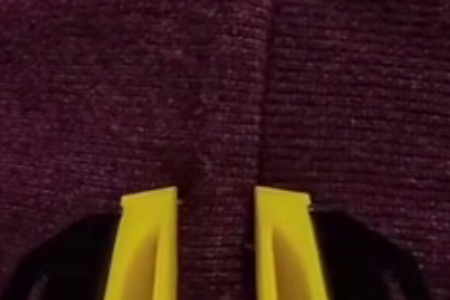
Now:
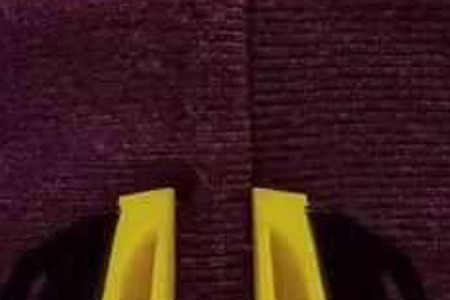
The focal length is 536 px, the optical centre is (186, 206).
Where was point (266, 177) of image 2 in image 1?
[270, 175]
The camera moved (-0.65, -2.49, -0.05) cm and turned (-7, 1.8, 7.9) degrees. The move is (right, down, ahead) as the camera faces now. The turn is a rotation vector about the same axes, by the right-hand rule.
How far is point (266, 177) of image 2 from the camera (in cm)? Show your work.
In image 1: (270, 175)
Lens distortion: small
With the camera's turn undone = (270, 175) rotated by (7, -1.8, -7.9) degrees = (244, 99)
Disparity in y = 99 - 177 = -78 px
Pixels from centre = 99 - 206 = -107 px
Depth = (focal length · move down - pixels from centre · move ahead) / disparity = (536 · (-2.49) - (-107) · (-0.05)) / (-78) = (-1334.64 - 5.35) / (-78) = -1339.99 / (-78) = 17.2 cm
